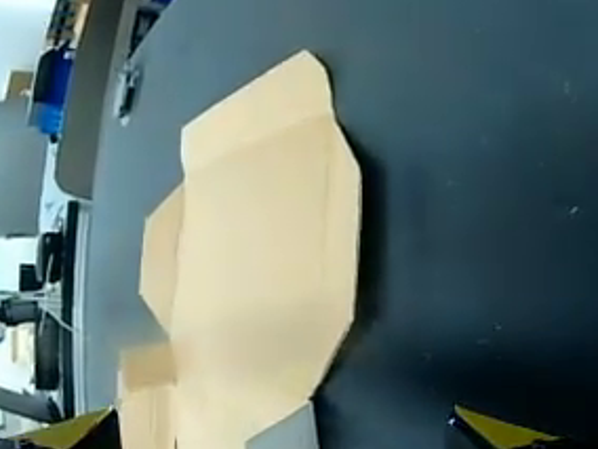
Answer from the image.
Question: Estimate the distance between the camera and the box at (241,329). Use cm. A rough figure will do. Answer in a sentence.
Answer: The z-distance from the camera to the box at (241,329) is 26 cm.

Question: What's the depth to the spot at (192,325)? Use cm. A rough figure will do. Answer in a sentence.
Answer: The spot at (192,325) appears at a camera distance of 32 cm.

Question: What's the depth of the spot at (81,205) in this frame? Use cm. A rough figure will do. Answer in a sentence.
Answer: From where the picture was taken, the spot at (81,205) is about 137 cm away.

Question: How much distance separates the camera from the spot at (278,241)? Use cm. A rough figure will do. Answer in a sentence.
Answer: From where the picture was taken, the spot at (278,241) is about 24 cm away.

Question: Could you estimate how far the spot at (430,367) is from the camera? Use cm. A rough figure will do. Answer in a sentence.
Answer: In camera coordinates, the spot at (430,367) has a depth of 15 cm.

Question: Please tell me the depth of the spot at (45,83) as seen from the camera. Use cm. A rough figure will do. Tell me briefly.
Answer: The scene depth at the spot at (45,83) is 189 cm.

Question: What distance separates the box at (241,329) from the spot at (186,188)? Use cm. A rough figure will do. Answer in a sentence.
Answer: The segment joining the box at (241,329) and the spot at (186,188) has a length of 15 cm.

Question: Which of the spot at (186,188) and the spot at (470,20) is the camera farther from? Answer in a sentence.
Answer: In this photo, of the spot at (186,188) and the spot at (470,20), the more distant one is the spot at (186,188).

